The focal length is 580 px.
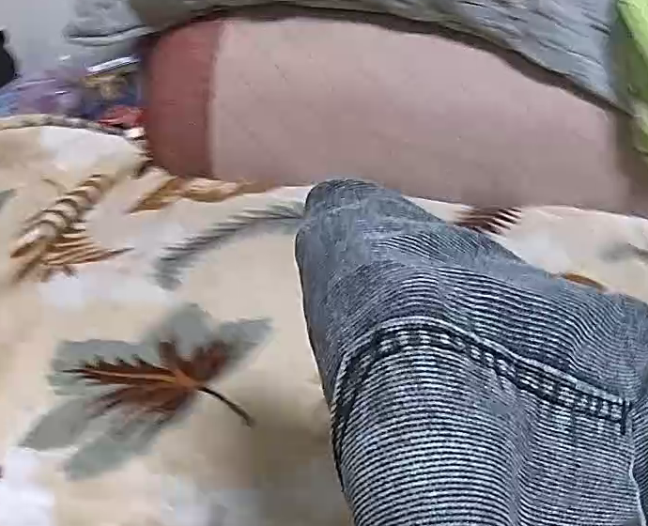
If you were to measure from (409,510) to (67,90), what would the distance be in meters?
0.651

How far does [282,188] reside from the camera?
578 mm

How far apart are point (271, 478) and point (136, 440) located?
0.082 meters

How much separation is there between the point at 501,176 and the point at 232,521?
45.2 cm

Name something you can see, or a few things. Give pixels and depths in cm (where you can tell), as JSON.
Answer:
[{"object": "pink bolster", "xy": [387, 112], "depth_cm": 57.5}, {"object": "folded grey-blue denim pants", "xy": [555, 423]}]

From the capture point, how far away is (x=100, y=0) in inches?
21.57

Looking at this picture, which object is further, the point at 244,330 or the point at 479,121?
the point at 479,121

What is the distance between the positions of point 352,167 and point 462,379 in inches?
19.01

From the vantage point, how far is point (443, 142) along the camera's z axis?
57.8cm

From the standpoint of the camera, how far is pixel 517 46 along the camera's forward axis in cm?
53.6

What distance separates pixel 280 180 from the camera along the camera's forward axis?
0.602 m

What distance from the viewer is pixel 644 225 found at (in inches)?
21.99

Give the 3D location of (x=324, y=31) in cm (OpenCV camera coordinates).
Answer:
(-1.1, -24.0, 56.4)

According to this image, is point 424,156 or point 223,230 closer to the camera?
point 223,230

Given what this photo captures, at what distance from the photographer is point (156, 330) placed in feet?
1.253

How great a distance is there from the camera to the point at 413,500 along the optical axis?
103mm

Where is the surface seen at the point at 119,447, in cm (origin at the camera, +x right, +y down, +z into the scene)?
(-11.7, 9.3, 29.6)
